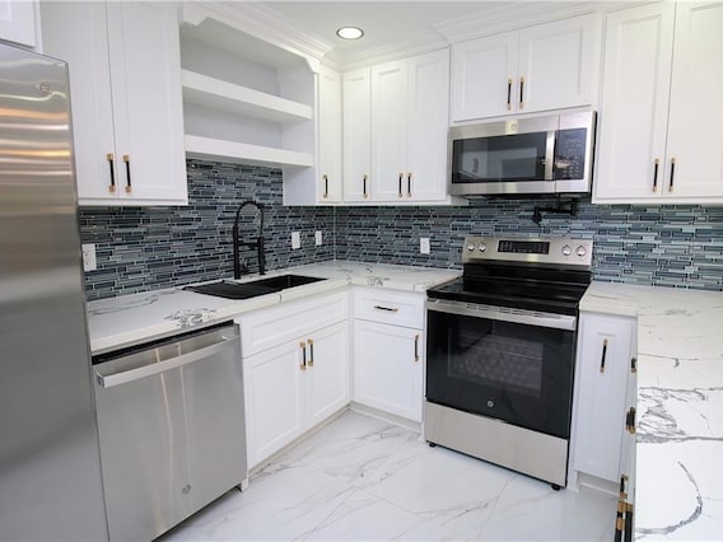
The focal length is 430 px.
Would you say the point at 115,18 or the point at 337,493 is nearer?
the point at 115,18

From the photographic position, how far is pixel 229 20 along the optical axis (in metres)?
2.03

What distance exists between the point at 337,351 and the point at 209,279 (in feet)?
2.81

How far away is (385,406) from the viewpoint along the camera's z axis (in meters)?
2.60

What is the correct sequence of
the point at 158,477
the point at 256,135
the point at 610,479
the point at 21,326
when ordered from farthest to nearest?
the point at 256,135, the point at 610,479, the point at 158,477, the point at 21,326

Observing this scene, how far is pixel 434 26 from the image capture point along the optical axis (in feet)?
7.45

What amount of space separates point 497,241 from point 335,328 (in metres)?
1.12

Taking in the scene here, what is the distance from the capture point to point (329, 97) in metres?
2.72

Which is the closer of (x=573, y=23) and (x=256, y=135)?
(x=573, y=23)

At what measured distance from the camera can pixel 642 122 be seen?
194 centimetres

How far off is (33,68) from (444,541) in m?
2.10

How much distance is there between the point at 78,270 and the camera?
4.03 feet

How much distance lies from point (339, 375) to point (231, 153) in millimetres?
1416

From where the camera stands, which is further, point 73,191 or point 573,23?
point 573,23

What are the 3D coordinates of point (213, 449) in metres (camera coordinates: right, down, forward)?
(-0.64, 0.77, 1.83)

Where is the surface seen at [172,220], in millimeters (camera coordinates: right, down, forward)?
(-986, -262, 2228)

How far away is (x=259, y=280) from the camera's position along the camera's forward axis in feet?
8.35

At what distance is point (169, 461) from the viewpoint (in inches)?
65.6

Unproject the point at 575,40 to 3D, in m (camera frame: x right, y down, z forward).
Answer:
(1.03, -1.11, 2.03)

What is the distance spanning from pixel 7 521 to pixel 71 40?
1.56m

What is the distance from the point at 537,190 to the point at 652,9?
2.90 feet

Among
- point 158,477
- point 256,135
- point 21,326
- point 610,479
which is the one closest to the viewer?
point 21,326

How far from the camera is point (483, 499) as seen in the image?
1978 millimetres
